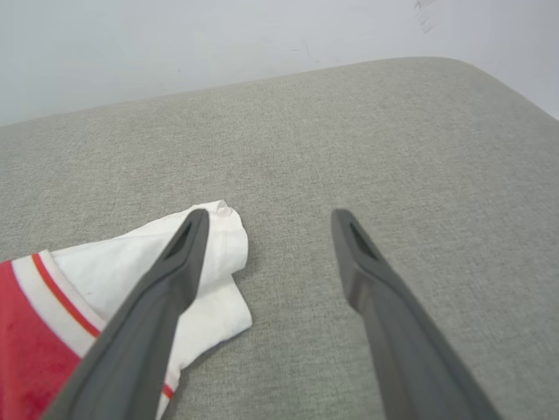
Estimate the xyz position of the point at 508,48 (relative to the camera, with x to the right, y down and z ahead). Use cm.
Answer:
(44.2, -31.2, 58.3)

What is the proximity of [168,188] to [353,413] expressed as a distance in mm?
195

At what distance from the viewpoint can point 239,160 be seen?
0.26 metres

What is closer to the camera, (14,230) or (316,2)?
(14,230)

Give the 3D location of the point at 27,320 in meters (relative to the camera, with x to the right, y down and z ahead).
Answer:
(-0.117, 0.051, 0.135)

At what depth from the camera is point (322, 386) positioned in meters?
0.15

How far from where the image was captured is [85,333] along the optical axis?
0.14 metres

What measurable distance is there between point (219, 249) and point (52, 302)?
8.4 centimetres

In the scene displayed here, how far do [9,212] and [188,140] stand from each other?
6.47 inches

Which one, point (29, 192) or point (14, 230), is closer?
point (14, 230)

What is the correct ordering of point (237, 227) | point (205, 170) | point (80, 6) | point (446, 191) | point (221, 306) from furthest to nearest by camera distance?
1. point (80, 6)
2. point (205, 170)
3. point (446, 191)
4. point (237, 227)
5. point (221, 306)

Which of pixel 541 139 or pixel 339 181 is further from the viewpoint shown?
pixel 541 139

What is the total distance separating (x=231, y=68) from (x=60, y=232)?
42.6 cm

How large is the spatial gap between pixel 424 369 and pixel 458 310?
12.7 centimetres

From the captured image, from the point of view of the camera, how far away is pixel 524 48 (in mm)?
587

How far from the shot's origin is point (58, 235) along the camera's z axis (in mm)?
221

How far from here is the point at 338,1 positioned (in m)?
0.49

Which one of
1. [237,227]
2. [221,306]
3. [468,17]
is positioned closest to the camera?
[221,306]

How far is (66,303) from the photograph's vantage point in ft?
0.47

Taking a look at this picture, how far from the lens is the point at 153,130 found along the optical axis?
314 mm

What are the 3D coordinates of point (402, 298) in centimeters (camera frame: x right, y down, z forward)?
(3.0, 2.2, 7.8)

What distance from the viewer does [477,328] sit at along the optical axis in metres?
0.16

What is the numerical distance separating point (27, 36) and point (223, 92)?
37.2 cm
